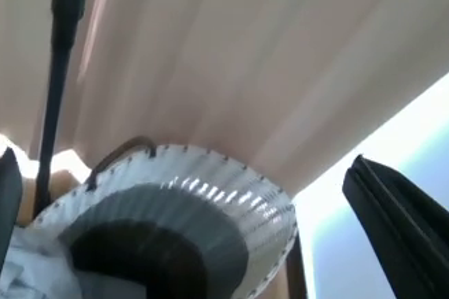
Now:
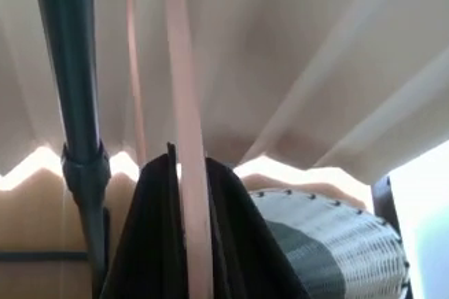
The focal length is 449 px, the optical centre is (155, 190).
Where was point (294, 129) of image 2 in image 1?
[218, 150]
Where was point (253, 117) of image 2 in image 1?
[185, 132]
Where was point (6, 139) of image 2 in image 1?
out of view
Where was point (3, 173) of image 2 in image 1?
out of view
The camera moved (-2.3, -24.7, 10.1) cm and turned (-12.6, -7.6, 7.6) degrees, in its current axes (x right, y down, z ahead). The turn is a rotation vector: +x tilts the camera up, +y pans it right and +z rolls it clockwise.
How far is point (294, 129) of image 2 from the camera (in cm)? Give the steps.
Match in image 1: (218, 150)
Lens distortion: small
Without the rotation = (218, 150) rotated by (12.6, 7.6, -7.6) degrees = (272, 31)
Parallax in y = 31 − 129 = -98 px
Pixels from centre = 31 − 190 = -159 px
Depth = (focal length × move down − pixels from centre × move ahead) ÷ parallax = (449 × (-24.7) − (-159) × 10.1) ÷ (-98) = (-11090.3 − (-1605.9)) ÷ (-98) = -9484.4 ÷ (-98) = 96.8 cm
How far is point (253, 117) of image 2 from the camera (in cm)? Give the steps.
Match in image 1: (185, 132)
Lens distortion: small
Without the rotation = (185, 132) rotated by (12.6, 7.6, -7.6) degrees = (234, 17)
Parallax in y = 17 − 117 = -100 px
Pixels from centre = 17 − 190 = -173 px
Depth = (focal length × move down − pixels from centre × move ahead) ÷ parallax = (449 × (-24.7) − (-173) × 10.1) ÷ (-100) = (-11090.3 − (-1747.3)) ÷ (-100) = -9343 ÷ (-100) = 93.4 cm
